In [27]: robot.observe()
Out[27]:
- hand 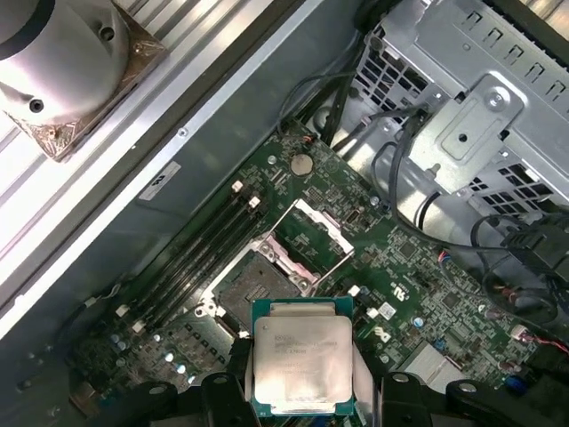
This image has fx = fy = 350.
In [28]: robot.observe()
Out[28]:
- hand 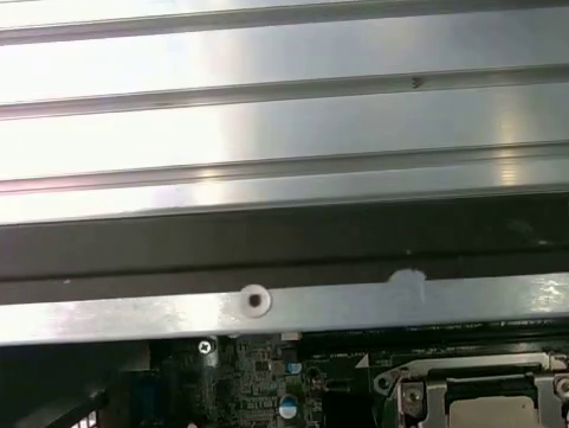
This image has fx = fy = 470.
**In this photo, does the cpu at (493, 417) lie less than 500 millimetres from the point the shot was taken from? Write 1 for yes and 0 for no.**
1

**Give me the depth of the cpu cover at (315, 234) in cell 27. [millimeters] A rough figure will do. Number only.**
320

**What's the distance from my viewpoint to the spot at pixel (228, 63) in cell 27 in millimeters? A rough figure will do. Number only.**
177

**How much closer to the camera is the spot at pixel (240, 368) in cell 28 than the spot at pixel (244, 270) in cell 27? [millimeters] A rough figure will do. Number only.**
97

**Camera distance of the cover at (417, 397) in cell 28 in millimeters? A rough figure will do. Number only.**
207

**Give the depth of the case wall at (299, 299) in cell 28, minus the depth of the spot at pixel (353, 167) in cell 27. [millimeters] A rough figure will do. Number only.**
-268

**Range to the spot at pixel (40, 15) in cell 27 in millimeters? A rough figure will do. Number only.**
257

